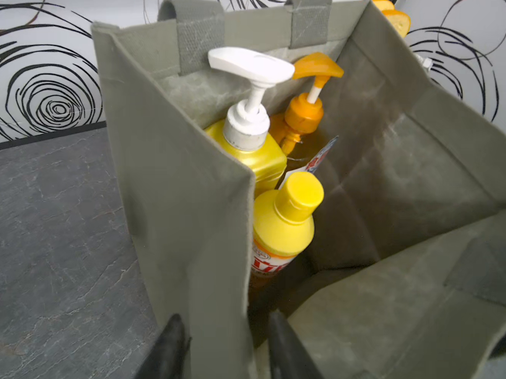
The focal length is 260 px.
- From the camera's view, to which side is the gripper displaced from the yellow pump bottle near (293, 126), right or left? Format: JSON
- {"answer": "left"}
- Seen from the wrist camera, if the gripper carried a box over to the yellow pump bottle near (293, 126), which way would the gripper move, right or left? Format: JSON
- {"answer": "right"}
